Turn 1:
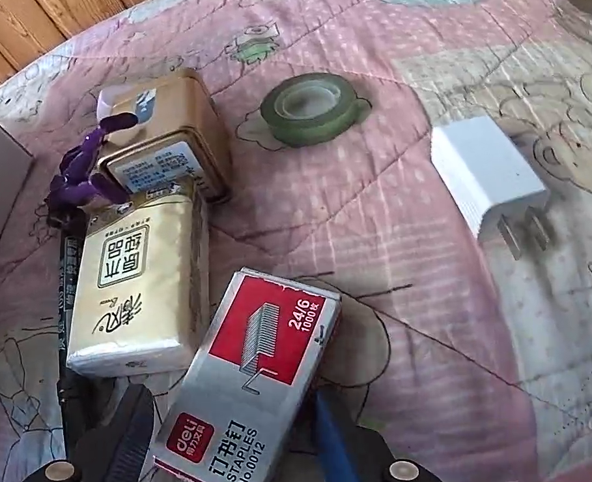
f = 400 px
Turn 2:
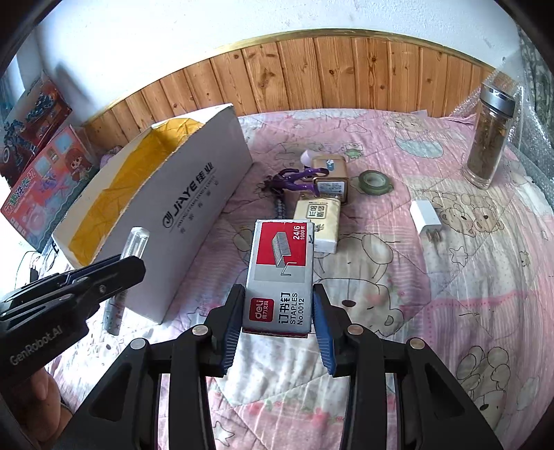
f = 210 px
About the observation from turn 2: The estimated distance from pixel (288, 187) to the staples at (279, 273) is 0.186m.
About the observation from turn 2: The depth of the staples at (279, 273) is 0.117m.
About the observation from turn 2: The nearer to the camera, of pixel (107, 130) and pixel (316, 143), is pixel (316, 143).
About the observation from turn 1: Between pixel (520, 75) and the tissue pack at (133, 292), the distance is 0.214m.
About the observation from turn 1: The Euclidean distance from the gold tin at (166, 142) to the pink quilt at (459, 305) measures 0.122m.
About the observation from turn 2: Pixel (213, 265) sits 0.250m from the camera.
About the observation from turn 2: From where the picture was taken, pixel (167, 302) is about 0.221m away.
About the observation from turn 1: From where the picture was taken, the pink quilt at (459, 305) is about 0.125m away.
